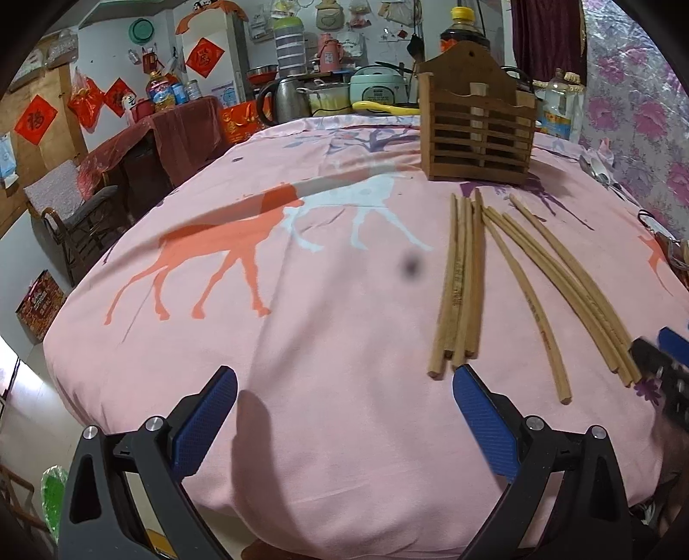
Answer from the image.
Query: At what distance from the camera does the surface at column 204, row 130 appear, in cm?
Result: 148.3 centimeters
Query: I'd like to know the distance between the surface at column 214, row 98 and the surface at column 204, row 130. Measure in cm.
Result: 37.1 centimeters
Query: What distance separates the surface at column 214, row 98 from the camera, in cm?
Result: 150.8 centimeters
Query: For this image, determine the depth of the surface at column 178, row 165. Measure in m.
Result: 1.326 meters
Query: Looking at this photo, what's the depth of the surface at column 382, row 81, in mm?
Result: 708 millimeters
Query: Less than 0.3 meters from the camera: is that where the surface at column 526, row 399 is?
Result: yes
